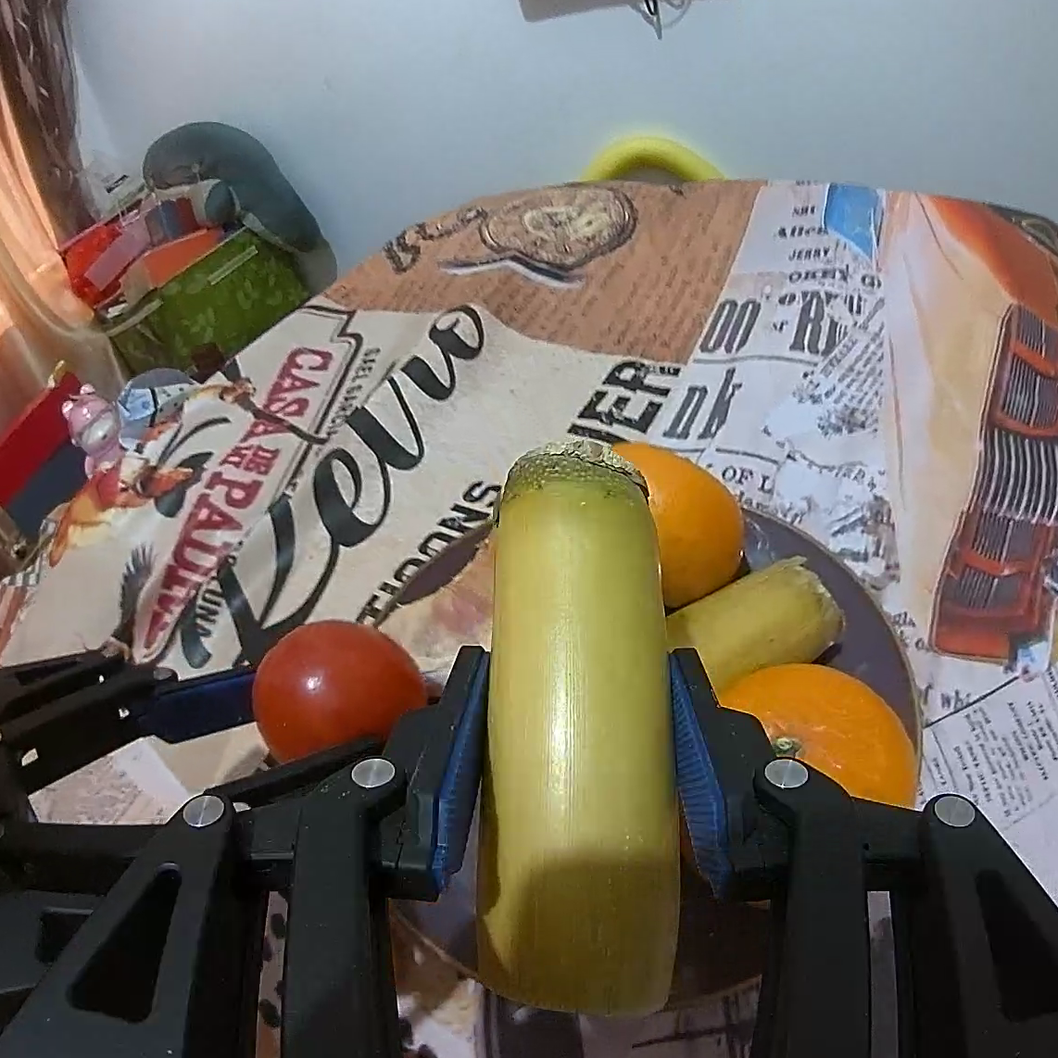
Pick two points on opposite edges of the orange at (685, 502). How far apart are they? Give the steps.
True size ~ 4.8 cm
Endpoints: (668, 450), (713, 590)
Size in pixels = sqrt((713 - 668)**2 + (590 - 450)**2) = 147 px
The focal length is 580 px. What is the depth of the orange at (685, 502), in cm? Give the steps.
Depth = focal length * true size / size in pixels = 580 * 4.8 / 147 = 18.9 cm
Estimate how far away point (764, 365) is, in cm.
29.7
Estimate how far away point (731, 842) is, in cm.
6.8
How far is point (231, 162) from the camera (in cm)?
103.1
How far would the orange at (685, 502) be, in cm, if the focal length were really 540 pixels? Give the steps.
Depth = focal length * true size / size in pixels = 540 * 4.8 / 147 = 17.6 cm
